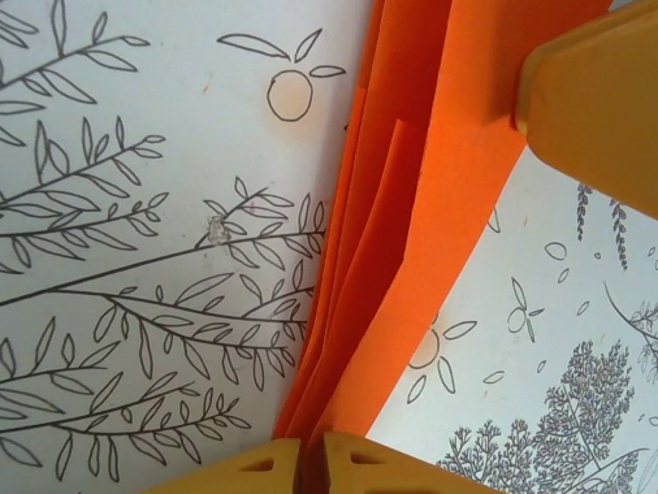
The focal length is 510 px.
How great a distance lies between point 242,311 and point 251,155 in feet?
0.082

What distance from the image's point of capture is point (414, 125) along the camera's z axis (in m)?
0.092

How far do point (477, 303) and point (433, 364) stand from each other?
18 millimetres

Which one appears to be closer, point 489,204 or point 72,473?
point 72,473

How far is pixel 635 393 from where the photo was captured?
0.171m

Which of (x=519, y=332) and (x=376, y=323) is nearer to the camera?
(x=376, y=323)

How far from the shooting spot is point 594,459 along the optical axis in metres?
0.163

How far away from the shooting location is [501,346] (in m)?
0.125

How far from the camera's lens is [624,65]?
72 mm

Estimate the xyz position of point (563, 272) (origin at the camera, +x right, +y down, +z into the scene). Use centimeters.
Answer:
(6.1, 0.7, 13.6)

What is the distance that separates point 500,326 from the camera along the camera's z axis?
0.405 ft

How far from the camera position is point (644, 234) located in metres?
0.158

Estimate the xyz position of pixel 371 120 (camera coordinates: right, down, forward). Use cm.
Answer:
(0.7, -2.2, 8.9)

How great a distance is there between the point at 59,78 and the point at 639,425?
19.9 centimetres

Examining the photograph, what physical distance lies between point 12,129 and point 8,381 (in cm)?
3.3

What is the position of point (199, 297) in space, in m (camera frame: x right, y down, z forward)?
(-0.020, 0.008, 0.078)

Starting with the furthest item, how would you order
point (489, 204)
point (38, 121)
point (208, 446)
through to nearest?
point (489, 204)
point (208, 446)
point (38, 121)

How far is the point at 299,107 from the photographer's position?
3.30 inches

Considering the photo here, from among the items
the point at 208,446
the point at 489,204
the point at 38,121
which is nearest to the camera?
the point at 38,121

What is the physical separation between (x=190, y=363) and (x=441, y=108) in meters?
0.061

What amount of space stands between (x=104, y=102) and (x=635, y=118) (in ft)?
0.236

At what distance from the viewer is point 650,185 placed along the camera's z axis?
0.240 feet
